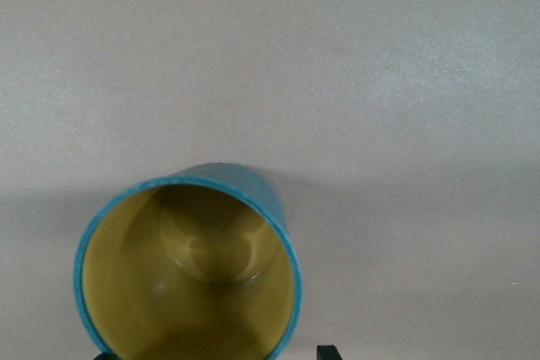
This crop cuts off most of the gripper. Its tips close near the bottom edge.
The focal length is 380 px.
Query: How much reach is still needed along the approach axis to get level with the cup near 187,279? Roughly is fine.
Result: 2 inches.
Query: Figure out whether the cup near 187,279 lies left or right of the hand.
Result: Left.
